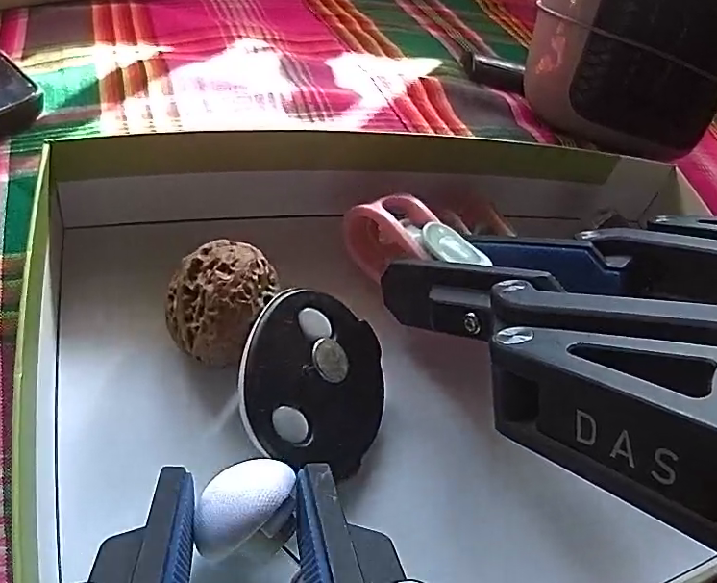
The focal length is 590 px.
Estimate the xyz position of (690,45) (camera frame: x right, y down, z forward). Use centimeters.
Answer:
(16.8, -12.0, 24.0)

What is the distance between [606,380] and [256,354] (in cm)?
7.6

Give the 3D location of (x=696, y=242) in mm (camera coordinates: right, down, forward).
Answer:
(87, -13, 134)

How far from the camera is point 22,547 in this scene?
81 millimetres

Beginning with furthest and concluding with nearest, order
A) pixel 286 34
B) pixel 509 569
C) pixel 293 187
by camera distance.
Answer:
pixel 286 34
pixel 293 187
pixel 509 569

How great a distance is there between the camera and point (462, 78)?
30.0cm

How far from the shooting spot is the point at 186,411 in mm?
141

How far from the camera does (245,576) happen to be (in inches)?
4.68

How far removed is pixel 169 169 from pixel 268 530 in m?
0.106

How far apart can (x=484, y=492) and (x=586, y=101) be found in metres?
0.199

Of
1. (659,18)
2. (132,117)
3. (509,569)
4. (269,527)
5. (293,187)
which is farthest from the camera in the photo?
(659,18)

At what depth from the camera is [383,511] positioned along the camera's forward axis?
138 mm

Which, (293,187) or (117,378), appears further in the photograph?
(293,187)

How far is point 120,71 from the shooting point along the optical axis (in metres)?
0.230

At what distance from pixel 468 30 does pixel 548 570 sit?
0.324m

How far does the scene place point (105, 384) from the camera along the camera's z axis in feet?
0.455

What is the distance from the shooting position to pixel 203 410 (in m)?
0.142

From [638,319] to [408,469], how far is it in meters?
0.074

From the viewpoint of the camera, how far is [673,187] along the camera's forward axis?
0.227 metres

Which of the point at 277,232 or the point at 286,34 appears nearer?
the point at 277,232

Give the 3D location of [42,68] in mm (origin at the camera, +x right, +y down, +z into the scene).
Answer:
(-136, -103, 224)

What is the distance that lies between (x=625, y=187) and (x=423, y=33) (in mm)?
166

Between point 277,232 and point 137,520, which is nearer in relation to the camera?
point 137,520
